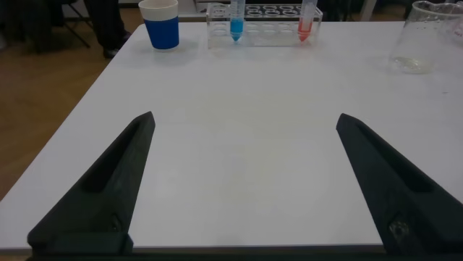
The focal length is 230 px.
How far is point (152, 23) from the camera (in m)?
0.456
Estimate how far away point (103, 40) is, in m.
1.980
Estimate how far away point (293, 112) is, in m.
0.353
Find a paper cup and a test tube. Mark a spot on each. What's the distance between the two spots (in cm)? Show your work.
Paper cup: at (160, 10), depth ≈ 43.6 cm
Test tube: at (236, 27), depth ≈ 49.2 cm
Gap across the image ≈ 14.6 cm
Depth gap = 49.2 − 43.6 = 5.6 cm
Distance = √(gap across the image² + depth gap²) = √(14.6² + 5.6²) = 15.6 cm
